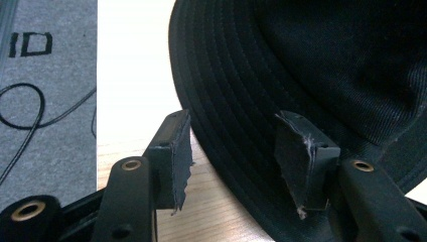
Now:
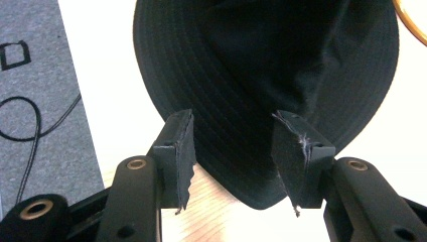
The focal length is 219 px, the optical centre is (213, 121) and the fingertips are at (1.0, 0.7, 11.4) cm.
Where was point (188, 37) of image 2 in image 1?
[237, 28]
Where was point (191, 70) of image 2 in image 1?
[234, 64]
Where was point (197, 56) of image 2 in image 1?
[245, 50]
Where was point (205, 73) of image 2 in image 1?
[252, 69]
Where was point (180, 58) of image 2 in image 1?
[223, 50]
